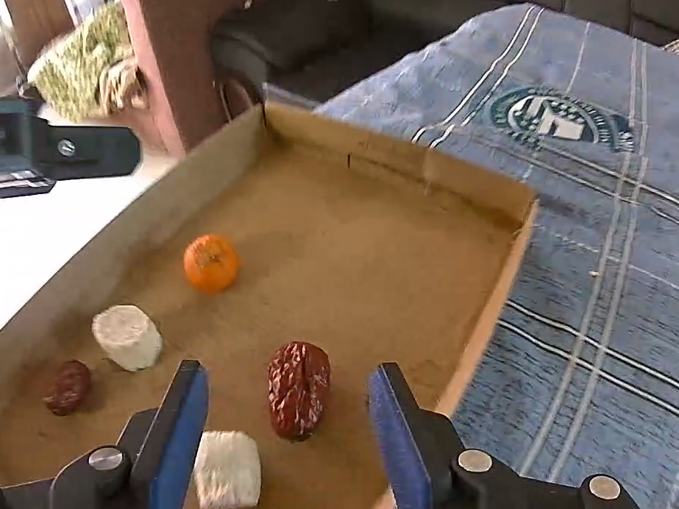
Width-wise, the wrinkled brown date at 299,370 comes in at 2.6 centimeters.
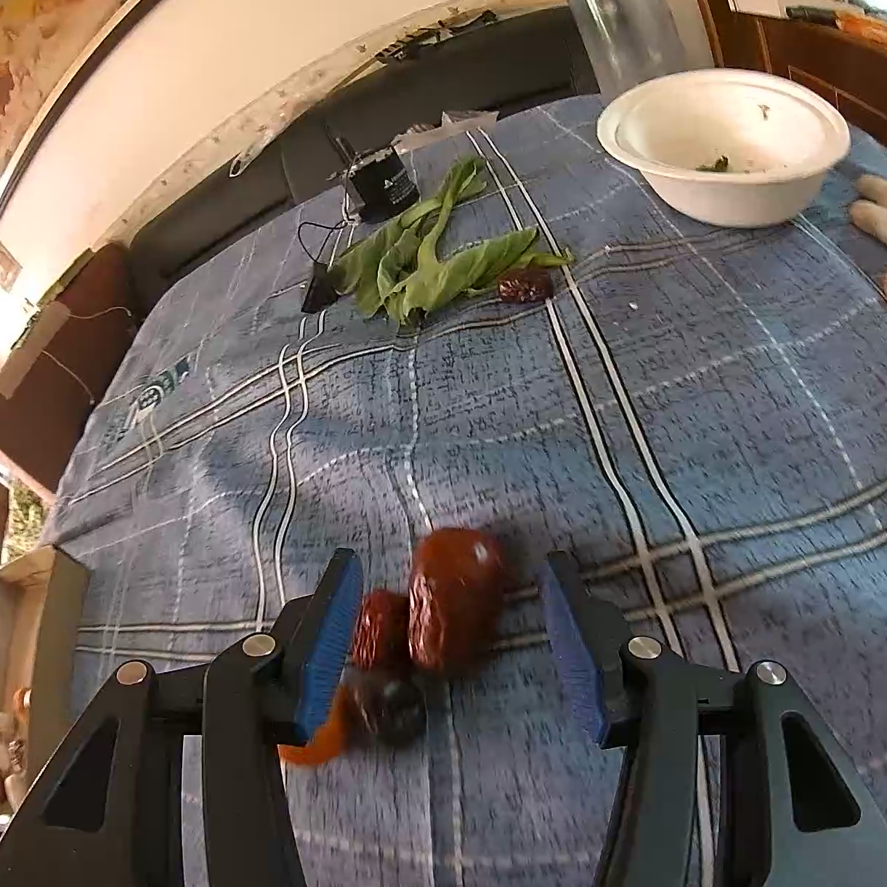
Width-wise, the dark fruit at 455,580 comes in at 2.7 centimeters.
